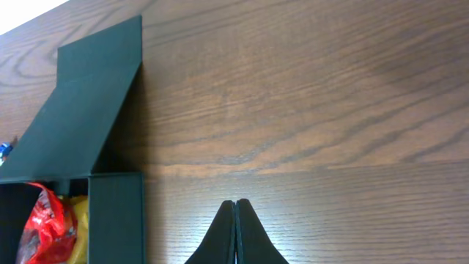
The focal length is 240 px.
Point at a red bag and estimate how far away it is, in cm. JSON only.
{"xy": [49, 232], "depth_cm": 29.4}
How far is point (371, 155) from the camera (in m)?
0.23
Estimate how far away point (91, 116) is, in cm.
31.6
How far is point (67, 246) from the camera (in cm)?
31.0
